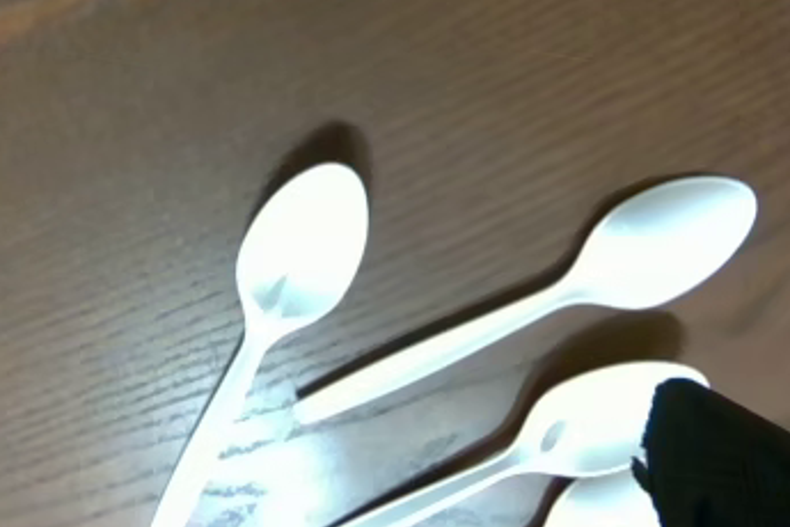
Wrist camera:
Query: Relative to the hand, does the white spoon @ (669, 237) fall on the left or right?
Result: Should be right.
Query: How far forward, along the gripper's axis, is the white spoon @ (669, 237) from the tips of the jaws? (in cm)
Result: Close to 14.1 cm.
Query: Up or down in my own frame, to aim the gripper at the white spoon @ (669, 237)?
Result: Go down.
